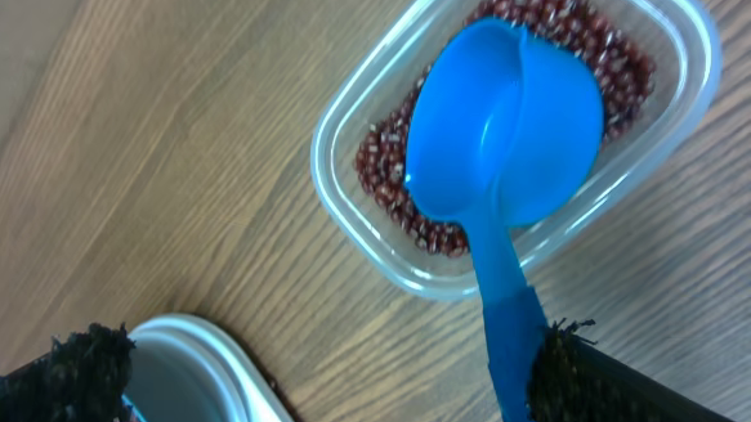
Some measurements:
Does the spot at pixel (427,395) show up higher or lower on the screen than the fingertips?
Lower
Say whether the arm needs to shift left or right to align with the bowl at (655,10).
Right
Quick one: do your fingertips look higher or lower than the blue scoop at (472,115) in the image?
Lower
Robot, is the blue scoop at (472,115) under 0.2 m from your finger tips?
Yes
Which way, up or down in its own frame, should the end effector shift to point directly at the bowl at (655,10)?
Up
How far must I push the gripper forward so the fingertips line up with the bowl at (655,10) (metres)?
Roughly 0.103 m
